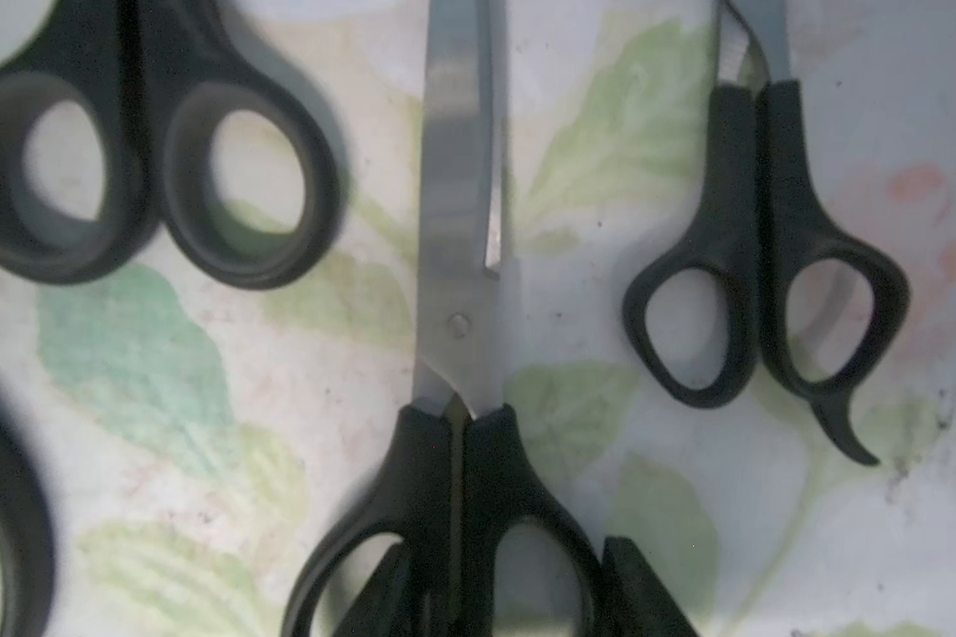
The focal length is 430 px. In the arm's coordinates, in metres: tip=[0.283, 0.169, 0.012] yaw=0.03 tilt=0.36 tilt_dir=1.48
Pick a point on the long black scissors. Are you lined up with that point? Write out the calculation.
Long black scissors: at (130, 50)
Spot straight below the gripper: (499, 555)
Offset right in the image ≈ -0.066 m
Offset up in the image ≈ 0.094 m
Image right, in the arm's axes = (cos(yaw), sin(yaw)) = (cos(0.03), sin(0.03)) = (1.000, 0.030)
Image up, in the arm's axes = (-sin(yaw), cos(yaw)) = (-0.030, 1.000)
Move = offset right × image right + offset up × image up = -0.066 × (1.000, 0.030) + 0.094 × (-0.030, 1.000) = (-0.069, 0.092) m
New position = tip + move = (0.283, 0.169) + (-0.069, 0.092) = (0.214, 0.261) m
Distance to move = √((-0.069)² + 0.092²) = 0.115 m
Lined up (within 0.02 m)? 0.115 ≥ 0.02, so no
